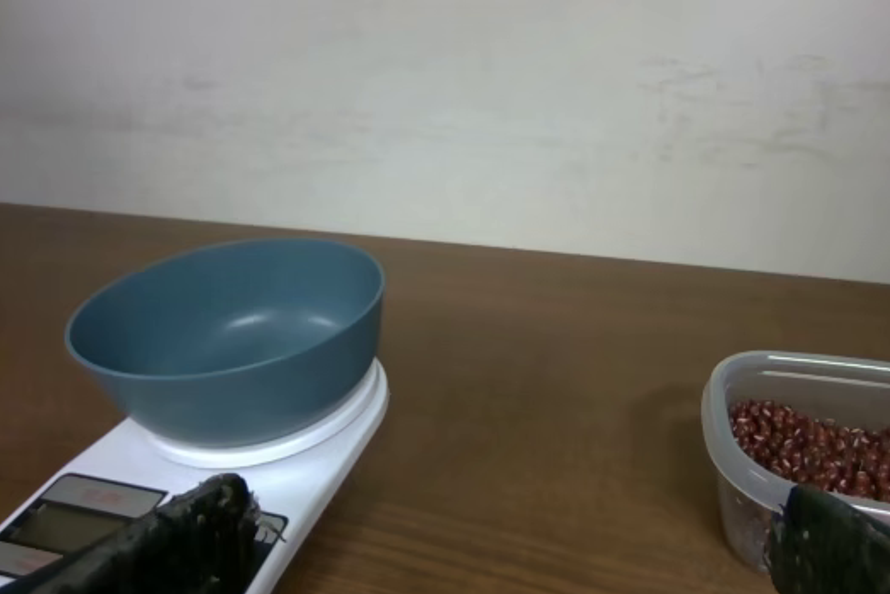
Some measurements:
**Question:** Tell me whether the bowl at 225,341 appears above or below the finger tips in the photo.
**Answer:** Above.

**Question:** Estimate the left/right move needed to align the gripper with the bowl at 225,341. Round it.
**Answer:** Left: 8 in.

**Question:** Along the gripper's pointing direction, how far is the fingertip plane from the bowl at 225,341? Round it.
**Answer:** 11 in.

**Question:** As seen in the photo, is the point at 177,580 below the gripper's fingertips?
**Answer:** Yes.

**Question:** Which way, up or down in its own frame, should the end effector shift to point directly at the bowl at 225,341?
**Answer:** Down.

